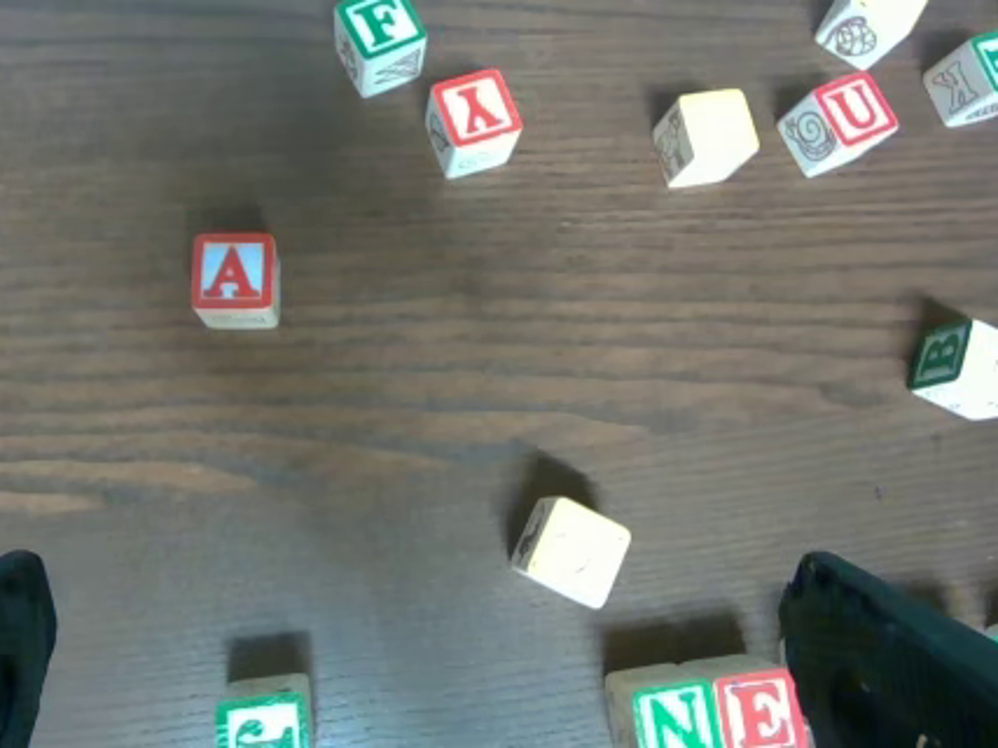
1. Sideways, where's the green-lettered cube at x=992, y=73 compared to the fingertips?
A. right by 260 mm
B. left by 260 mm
A. right by 260 mm
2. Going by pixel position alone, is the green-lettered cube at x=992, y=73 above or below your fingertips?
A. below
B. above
B. above
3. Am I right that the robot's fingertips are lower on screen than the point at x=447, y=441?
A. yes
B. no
A. yes
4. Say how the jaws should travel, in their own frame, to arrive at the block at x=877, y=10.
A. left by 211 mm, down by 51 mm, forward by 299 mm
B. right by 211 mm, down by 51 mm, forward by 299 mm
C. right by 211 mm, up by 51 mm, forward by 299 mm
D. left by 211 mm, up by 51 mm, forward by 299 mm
C. right by 211 mm, up by 51 mm, forward by 299 mm
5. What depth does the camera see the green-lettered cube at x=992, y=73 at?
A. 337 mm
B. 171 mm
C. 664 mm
A. 337 mm
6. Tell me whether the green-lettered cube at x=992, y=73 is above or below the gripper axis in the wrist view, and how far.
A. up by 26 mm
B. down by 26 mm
A. up by 26 mm
